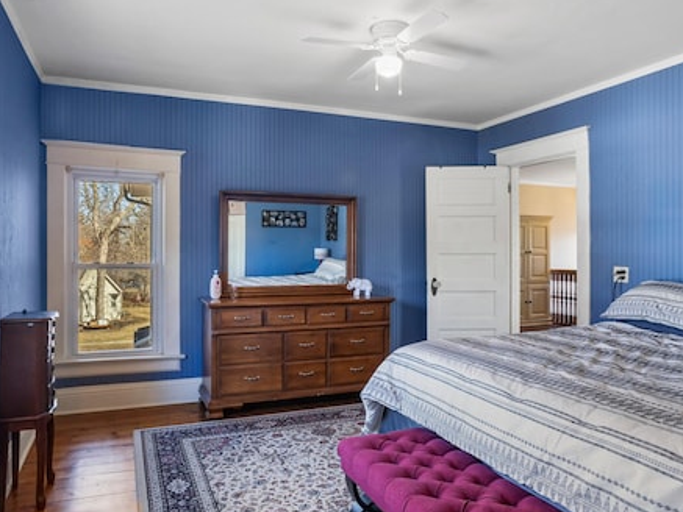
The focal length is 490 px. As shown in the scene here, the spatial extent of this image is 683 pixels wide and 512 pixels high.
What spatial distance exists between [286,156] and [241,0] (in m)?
1.82

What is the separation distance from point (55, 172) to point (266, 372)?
2.15m

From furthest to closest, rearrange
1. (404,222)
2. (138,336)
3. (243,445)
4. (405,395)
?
(404,222), (138,336), (243,445), (405,395)

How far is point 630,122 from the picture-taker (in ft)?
11.7

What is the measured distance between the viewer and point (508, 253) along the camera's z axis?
4718mm

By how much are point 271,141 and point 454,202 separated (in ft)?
5.85

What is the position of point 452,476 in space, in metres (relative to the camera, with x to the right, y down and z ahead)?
(0.40, 0.81, 1.84)

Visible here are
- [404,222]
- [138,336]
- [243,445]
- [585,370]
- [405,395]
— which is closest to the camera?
[585,370]

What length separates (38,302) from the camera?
3.44m

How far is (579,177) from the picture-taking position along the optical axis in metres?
3.95

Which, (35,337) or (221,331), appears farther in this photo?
(221,331)

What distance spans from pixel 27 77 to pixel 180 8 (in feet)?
4.16

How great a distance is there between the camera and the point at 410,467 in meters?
1.87

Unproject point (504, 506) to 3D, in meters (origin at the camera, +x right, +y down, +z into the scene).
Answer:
(0.52, 0.81, 1.63)

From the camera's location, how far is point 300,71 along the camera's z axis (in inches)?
136

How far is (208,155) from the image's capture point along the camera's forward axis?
397 centimetres

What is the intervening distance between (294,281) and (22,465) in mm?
2196

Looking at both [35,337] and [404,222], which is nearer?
[35,337]

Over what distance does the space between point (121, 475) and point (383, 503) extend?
167 centimetres

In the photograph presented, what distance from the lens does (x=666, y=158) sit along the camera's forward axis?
3.34 m

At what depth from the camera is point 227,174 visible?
13.2 ft

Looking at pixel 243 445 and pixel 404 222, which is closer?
pixel 243 445

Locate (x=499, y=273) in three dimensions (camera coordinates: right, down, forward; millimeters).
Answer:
(1475, 167, 4681)
